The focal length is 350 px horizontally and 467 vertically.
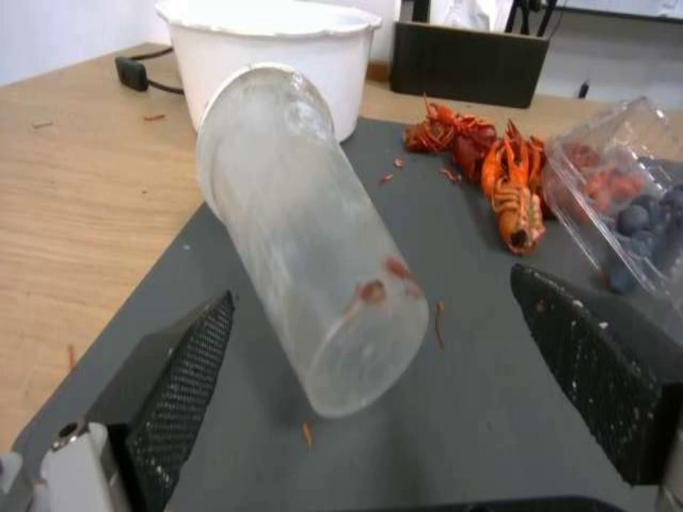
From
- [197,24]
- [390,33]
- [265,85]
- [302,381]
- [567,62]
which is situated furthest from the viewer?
[567,62]

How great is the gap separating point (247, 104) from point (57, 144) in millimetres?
279

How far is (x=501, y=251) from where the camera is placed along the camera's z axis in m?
0.266

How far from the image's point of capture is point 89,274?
0.725 ft

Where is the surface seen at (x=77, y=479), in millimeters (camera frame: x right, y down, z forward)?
(-48, 30, 62)

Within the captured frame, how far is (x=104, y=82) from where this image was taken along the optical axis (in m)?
0.492

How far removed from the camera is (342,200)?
0.157m

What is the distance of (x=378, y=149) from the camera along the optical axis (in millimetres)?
386

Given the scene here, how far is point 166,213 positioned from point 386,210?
0.179 meters

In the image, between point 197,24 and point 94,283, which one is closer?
point 94,283

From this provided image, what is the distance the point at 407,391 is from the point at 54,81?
1.895 feet

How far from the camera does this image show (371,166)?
0.355m

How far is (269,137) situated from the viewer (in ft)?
0.593

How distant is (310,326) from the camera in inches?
5.29

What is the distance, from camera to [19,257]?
0.750ft

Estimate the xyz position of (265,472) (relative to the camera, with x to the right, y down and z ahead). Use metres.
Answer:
(-0.033, 0.069, 0.147)

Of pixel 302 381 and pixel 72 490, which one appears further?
pixel 302 381

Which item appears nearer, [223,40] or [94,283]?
[94,283]

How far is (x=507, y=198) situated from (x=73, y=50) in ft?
2.792

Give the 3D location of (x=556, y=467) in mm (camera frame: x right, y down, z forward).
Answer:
(98, 71, 156)

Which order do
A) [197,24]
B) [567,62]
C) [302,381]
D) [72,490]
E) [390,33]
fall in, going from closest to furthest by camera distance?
[72,490] < [302,381] < [197,24] < [390,33] < [567,62]

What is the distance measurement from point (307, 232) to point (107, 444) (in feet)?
0.306

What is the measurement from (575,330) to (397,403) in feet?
0.320
